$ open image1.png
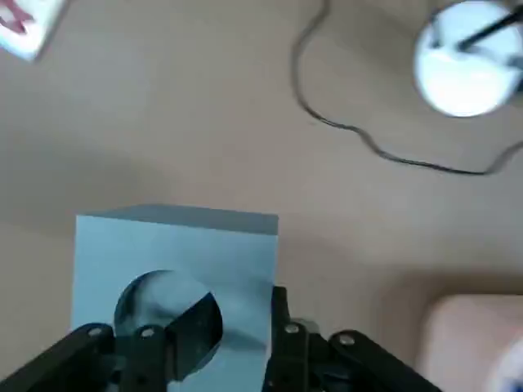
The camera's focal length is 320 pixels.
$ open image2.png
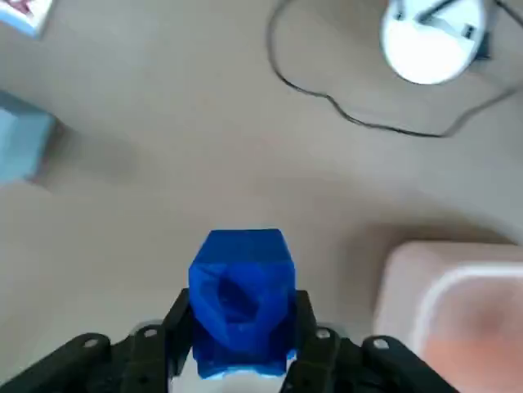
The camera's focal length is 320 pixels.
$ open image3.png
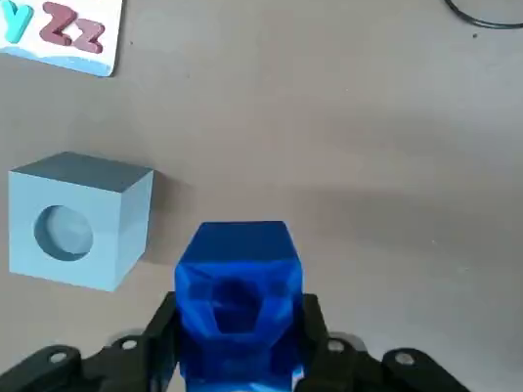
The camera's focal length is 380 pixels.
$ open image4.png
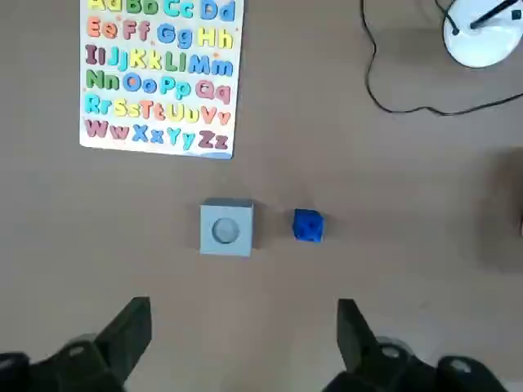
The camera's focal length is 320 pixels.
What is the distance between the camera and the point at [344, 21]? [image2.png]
About 16.9 inches
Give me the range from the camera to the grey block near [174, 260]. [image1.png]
About 5.6 inches
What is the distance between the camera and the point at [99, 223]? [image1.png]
About 5.6 inches
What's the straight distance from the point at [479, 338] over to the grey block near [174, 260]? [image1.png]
About 14.4 inches
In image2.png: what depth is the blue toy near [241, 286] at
About 5.3 inches
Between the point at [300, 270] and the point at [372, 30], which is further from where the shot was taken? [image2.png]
The point at [300, 270]
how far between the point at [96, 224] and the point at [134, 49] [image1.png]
About 11.4 inches
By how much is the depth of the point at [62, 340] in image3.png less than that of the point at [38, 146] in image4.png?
7.4 inches
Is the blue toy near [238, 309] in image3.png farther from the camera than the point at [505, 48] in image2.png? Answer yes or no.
No
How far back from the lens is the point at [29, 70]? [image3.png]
About 13.6 inches
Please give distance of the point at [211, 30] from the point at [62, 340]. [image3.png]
About 14.8 inches
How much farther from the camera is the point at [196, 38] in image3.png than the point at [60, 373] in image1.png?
9.7 inches
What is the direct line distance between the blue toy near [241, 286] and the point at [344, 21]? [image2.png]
About 16.8 inches
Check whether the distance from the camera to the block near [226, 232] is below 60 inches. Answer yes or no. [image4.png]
Yes
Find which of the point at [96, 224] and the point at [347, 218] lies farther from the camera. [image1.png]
The point at [347, 218]
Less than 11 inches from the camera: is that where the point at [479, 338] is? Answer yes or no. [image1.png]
No
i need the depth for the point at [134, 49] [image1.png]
About 14.0 inches
